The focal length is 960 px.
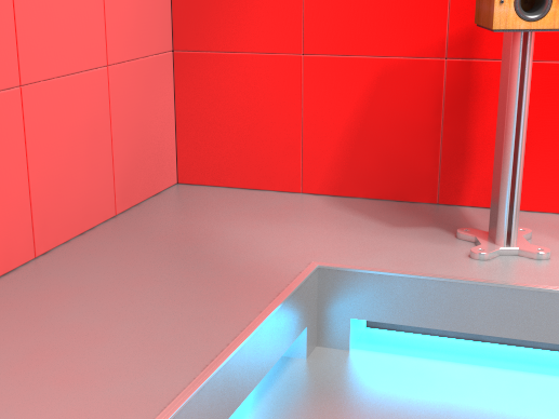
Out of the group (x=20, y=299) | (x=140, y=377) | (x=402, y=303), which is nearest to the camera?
(x=140, y=377)

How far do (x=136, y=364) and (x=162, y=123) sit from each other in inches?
63.7

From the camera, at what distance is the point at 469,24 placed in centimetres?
321

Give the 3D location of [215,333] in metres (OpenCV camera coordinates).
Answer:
(-0.15, 0.29, 2.24)

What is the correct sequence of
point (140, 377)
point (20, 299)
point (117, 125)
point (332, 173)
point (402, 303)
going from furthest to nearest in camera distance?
point (332, 173) > point (117, 125) > point (402, 303) > point (20, 299) > point (140, 377)

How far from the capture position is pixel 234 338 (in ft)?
7.24

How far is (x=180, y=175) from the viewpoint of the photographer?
3689 millimetres

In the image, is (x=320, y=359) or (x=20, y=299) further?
(x=320, y=359)

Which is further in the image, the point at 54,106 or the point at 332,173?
the point at 332,173

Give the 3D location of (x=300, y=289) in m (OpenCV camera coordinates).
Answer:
(0.06, 0.22, 2.58)

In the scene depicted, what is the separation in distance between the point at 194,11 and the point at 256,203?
736 millimetres

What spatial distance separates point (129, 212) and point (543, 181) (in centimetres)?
140

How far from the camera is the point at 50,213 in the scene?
2.85 meters

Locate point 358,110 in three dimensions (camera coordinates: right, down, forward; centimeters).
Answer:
(27, -34, 340)

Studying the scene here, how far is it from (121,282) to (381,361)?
76 cm

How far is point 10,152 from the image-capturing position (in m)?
2.63

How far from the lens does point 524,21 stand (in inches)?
103

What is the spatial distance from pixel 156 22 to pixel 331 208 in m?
0.91

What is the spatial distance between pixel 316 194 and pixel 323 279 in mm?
831

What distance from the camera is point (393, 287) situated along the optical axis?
267 centimetres

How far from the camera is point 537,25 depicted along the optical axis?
2624 millimetres

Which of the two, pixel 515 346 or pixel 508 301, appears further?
pixel 515 346

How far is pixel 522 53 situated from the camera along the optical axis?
2723 mm
